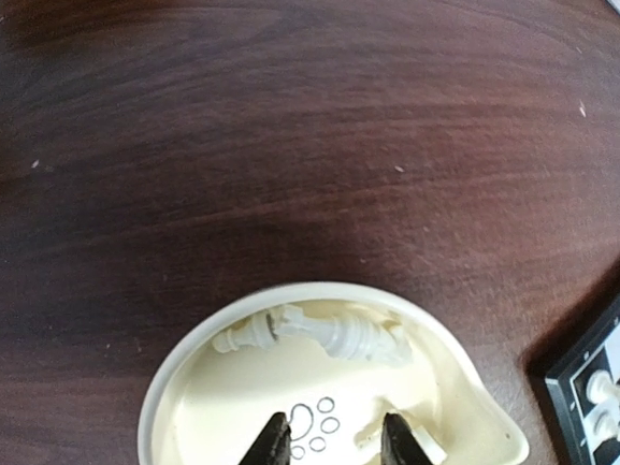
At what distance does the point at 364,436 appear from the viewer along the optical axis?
133mm

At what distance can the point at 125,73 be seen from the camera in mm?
145

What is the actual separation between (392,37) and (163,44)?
114 millimetres

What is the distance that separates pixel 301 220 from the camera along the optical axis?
0.491ft

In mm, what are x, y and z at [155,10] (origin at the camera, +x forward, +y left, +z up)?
(150, 80, 113)

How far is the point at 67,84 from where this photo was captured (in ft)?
0.463

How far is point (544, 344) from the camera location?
0.160 m

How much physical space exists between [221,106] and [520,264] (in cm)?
16.2

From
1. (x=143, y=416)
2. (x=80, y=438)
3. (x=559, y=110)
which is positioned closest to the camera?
(x=143, y=416)

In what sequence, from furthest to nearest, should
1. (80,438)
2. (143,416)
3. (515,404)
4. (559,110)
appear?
(559,110), (515,404), (80,438), (143,416)

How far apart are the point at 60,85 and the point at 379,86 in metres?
0.158

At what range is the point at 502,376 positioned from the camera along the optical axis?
15.5cm

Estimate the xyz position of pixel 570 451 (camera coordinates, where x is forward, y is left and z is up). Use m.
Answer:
(0.142, -0.147, -0.125)

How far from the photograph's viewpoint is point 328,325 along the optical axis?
122 mm

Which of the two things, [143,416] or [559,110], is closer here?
[143,416]

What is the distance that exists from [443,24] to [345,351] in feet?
0.578

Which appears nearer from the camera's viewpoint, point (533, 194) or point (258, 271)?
point (258, 271)

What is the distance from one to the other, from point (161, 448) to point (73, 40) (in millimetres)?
193

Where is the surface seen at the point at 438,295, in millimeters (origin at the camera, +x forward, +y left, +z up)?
(154, -58, -29)

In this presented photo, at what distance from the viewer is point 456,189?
6.29 inches

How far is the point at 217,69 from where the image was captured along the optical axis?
0.151 meters

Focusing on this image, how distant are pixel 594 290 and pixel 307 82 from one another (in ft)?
0.655

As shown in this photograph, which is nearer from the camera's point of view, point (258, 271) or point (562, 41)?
point (258, 271)
